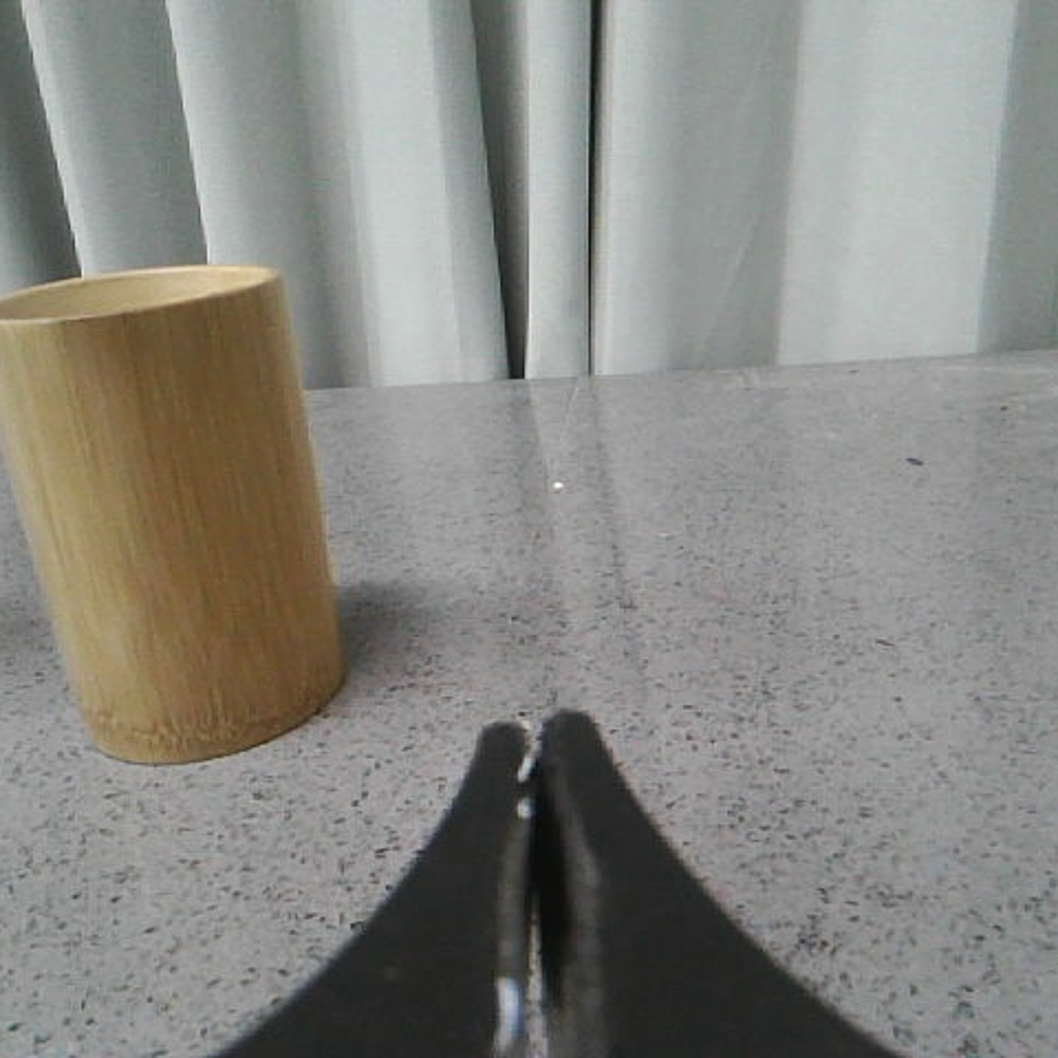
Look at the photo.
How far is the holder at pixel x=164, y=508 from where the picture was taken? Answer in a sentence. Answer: Relative to the camera, the holder at pixel x=164, y=508 sits at a depth of 11.0 in.
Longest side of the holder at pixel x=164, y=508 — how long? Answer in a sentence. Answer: Measured along its longest side, the holder at pixel x=164, y=508 is about 5.8 in.
